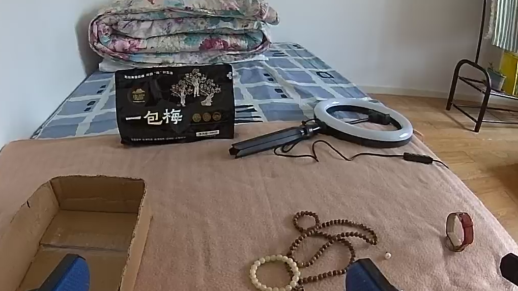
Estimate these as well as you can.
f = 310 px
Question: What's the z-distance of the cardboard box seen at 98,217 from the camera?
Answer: 44.1 cm

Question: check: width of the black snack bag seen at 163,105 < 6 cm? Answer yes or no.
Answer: No

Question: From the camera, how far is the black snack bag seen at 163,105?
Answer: 60.2 cm

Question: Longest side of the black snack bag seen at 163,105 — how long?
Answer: 23.3 cm

